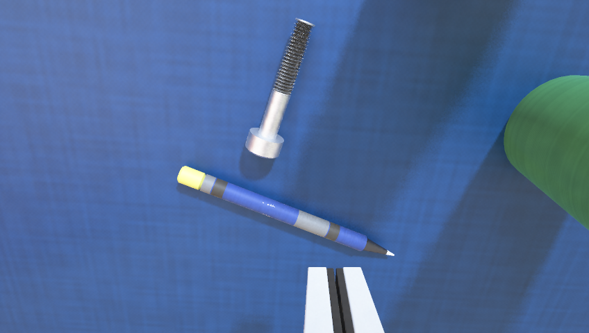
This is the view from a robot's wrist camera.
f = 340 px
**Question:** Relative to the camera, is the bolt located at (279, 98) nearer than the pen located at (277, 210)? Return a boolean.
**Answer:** true

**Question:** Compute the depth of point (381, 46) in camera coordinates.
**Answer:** 0.138 meters

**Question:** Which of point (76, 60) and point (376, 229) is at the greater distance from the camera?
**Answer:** point (376, 229)

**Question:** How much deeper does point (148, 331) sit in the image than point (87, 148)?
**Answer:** 0.043 meters

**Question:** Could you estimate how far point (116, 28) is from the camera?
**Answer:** 0.135 meters

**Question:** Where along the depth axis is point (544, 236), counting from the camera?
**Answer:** 0.173 meters

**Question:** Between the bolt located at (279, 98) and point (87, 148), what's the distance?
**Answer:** 0.092 meters

